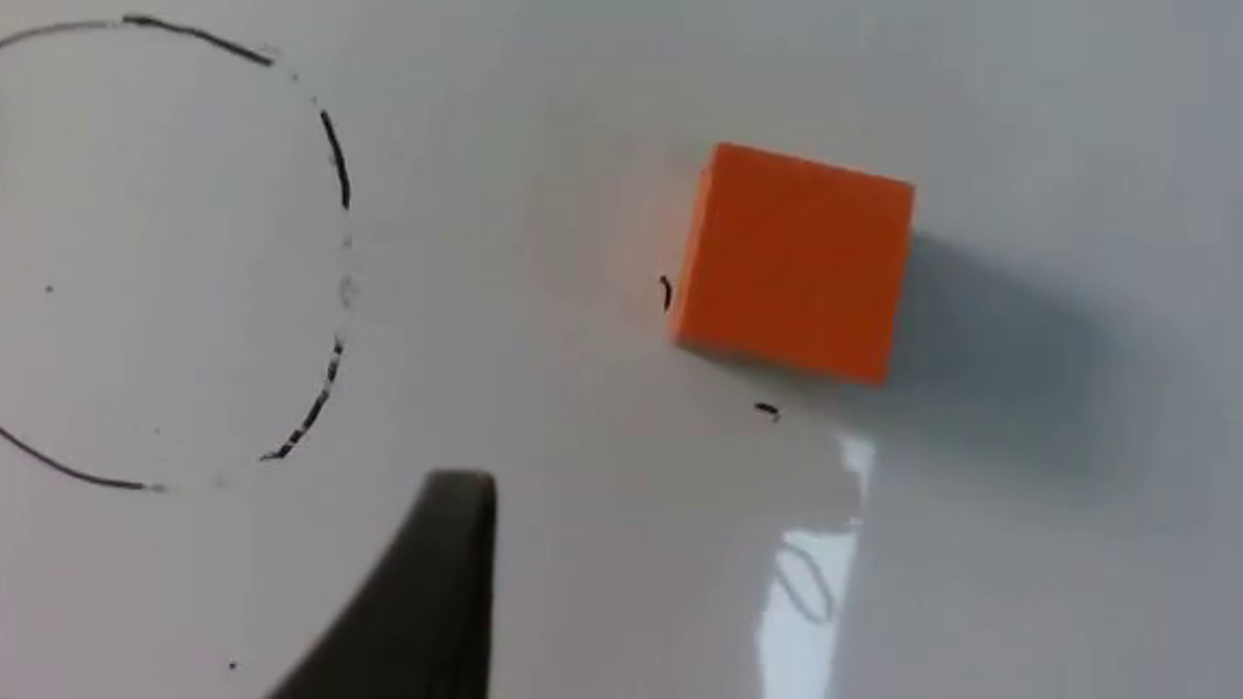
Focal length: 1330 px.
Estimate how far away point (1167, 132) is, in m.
0.359
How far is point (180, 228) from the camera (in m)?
0.372
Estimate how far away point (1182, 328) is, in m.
0.351
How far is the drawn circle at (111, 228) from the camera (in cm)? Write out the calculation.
Real size ≈ 13.2 cm
Endpoints: (107, 21), (117, 488)
Size in the image = √((117 - 107)² + (488 - 21)²) = 467 px
Depth = focal length · real size / size in the image = 1330 · 13.2 / 467 = 37.6 cm
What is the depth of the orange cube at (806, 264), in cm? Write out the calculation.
Real size ≈ 4.8 cm
Endpoints: (689, 241), (899, 283)
Size in the image = √((899 - 689)² + (283 - 241)²) = 214 px
Depth = focal length · real size / size in the image = 1330 · 4.8 / 214 = 29.8 cm
